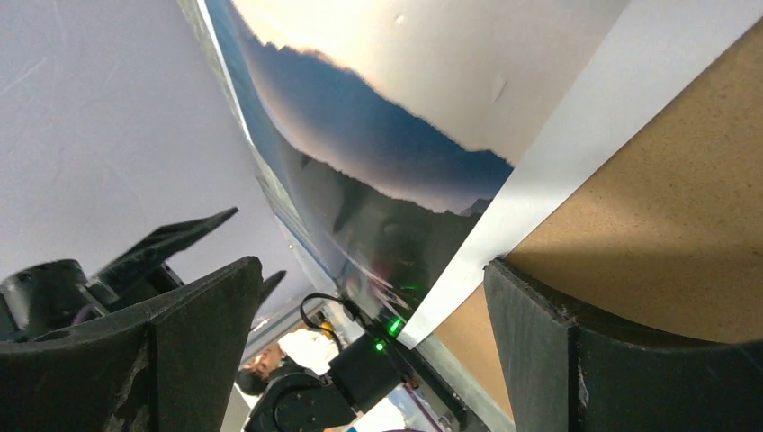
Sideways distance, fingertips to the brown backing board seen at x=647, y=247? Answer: 2.5 in right
